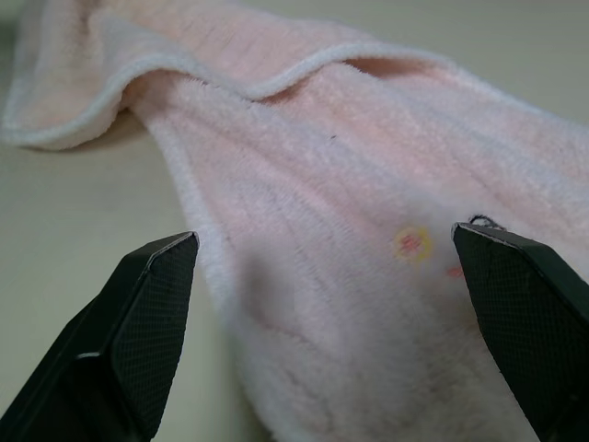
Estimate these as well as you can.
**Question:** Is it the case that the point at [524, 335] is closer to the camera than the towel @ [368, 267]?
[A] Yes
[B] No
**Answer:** A

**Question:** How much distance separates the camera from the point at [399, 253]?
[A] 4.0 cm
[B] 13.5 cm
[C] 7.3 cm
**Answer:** B

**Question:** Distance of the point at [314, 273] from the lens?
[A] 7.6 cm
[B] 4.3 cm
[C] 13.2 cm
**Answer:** C

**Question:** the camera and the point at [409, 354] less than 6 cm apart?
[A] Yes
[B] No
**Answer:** B

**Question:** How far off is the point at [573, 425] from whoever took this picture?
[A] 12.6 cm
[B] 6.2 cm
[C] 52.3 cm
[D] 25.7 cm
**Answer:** B

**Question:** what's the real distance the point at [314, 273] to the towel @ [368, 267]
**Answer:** 2.0 cm

